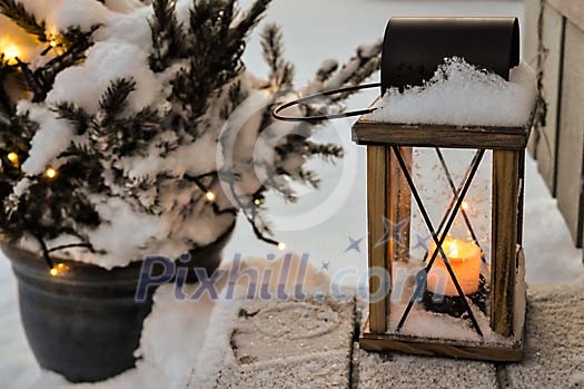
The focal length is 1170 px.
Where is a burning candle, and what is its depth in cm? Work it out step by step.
Location: (459, 266)
Edge pixels: (442, 294), (469, 241)
Size in the image = √((469 − 442)² + (294 − 241)²) = 59 px
Physical size ≈ 5.4 cm
Depth = focal length × physical size ÷ size in the image = 1170 × 5.4 ÷ 59 = 107.1 cm
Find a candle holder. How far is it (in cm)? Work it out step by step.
Location: (456, 301)
Edge pixels: (424, 305), (487, 297)
Size in the image = √((487 − 424)² + (305 − 297)²) = 64 px
Physical size ≈ 5.9 cm
Depth = focal length × physical size ÷ size in the image = 1170 × 5.9 ÷ 64 = 107.9 cm
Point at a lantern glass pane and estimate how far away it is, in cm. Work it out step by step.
Location: (457, 243)
Edge pixels: (442, 149), (442, 337)
Size in the image = 337 − 149 = 188 px
Physical size ≈ 16.8 cm
Depth = focal length × physical size ÷ size in the image = 1170 × 16.8 ÷ 188 = 104.6 cm
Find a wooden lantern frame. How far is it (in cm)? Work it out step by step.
Location: (502, 230)
Edge pixels: (431, 125), (468, 357)
Size in the image = √((468 − 431)² + (357 − 125)²) = 235 px
Physical size ≈ 20.4 cm
Depth = focal length × physical size ÷ size in the image = 1170 × 20.4 ÷ 235 = 101.6 cm
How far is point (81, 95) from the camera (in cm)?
124.2
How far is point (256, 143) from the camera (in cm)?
138.0
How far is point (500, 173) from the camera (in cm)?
99.0
